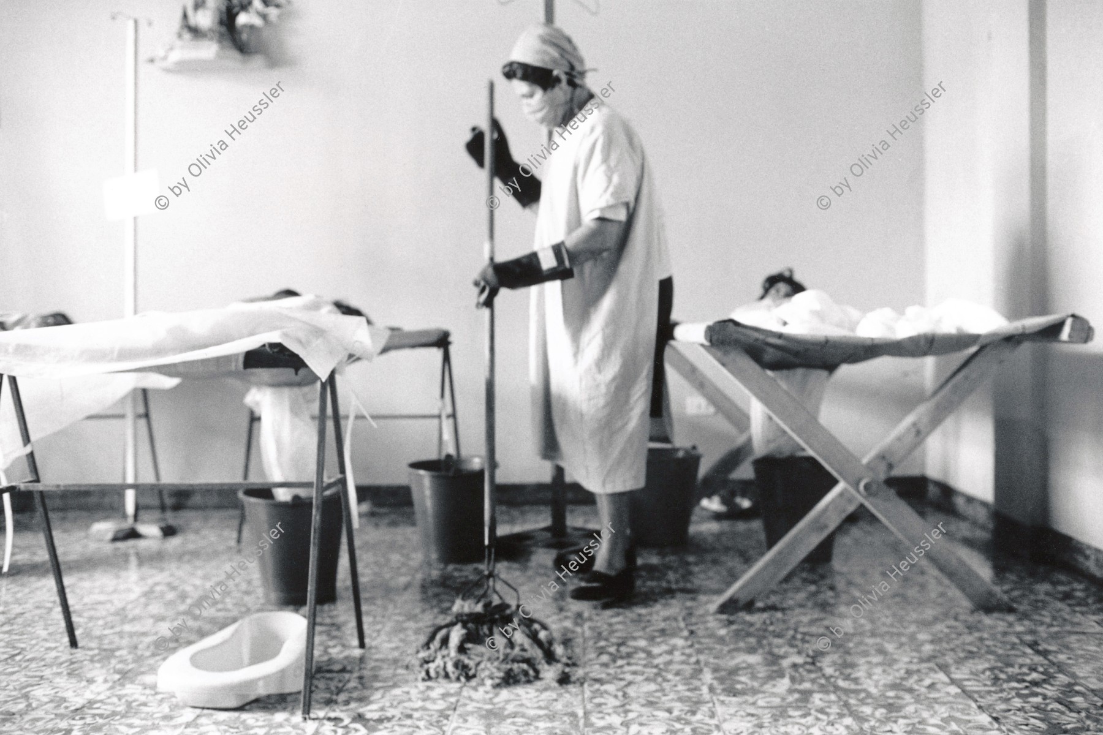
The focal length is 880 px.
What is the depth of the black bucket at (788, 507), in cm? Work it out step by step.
Endpoints: (803, 455), (803, 561)
Real size ~ 29.0 cm
Apparent size = 561 - 455 = 106 px
Distance = focal length * real size / apparent size = 880 * 29.0 / 106 = 240.8 cm
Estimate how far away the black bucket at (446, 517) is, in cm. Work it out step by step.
Endpoints: (446, 458), (446, 563)
Real size ~ 30.8 cm
Apparent size = 563 - 458 = 105 px
Distance = focal length * real size / apparent size = 880 * 30.8 / 105 = 258.1 cm
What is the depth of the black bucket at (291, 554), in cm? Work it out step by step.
Endpoints: (271, 489), (272, 605)
Real size ~ 27.9 cm
Apparent size = sqrt((272 - 271)**2 + (605 - 489)**2) = 116 px
Distance = focal length * real size / apparent size = 880 * 27.9 / 116 = 211.7 cm
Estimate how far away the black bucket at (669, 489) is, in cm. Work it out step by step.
Endpoints: (668, 444), (658, 546)
Real size ~ 32.0 cm
Apparent size = sqrt((668 - 658)**2 + (546 - 444)**2) = 102 px
Distance = focal length * real size / apparent size = 880 * 32.0 / 102 = 276.1 cm
